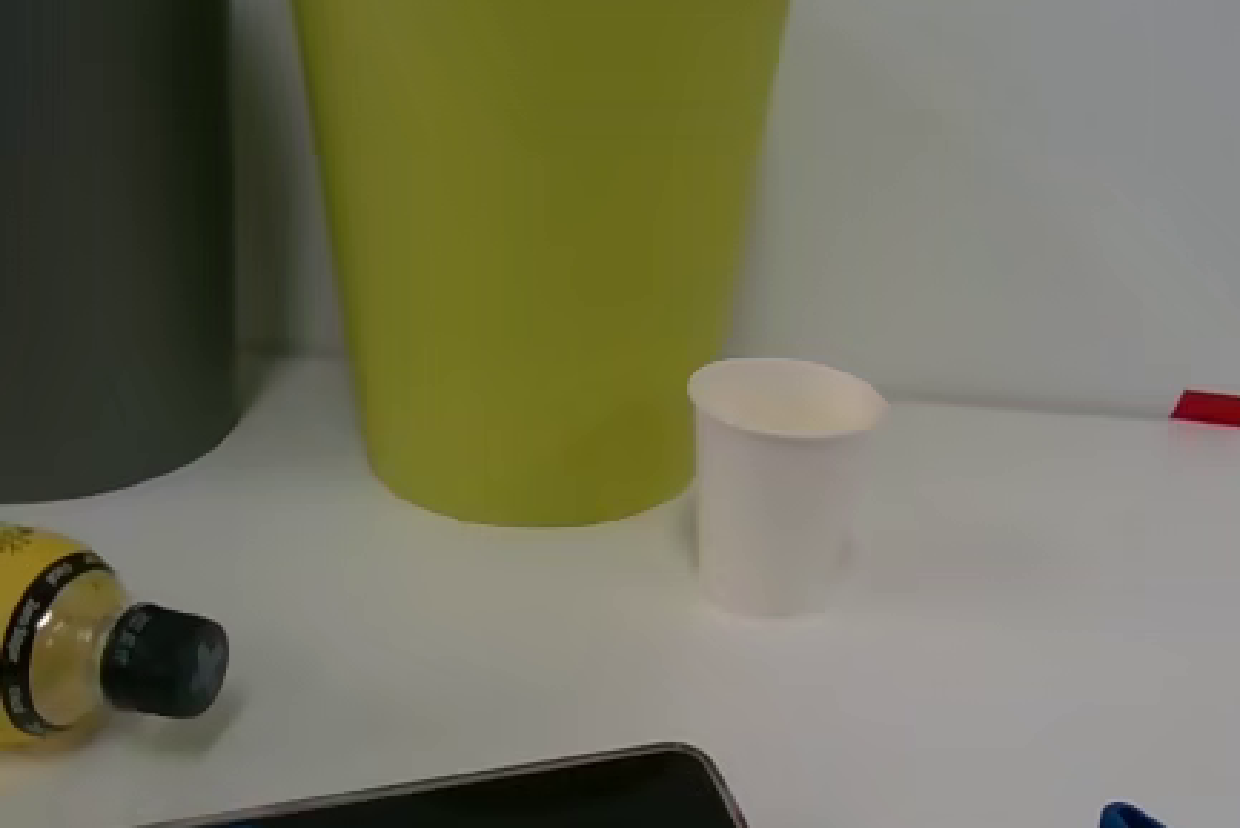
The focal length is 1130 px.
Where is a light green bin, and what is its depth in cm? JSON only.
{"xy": [536, 199], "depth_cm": 39.8}
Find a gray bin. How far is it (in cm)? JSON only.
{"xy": [115, 173], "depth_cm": 41.2}
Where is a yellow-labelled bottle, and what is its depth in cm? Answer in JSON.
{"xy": [70, 640], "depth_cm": 31.4}
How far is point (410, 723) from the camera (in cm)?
36.1
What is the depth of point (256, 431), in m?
0.53
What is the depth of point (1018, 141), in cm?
56.5
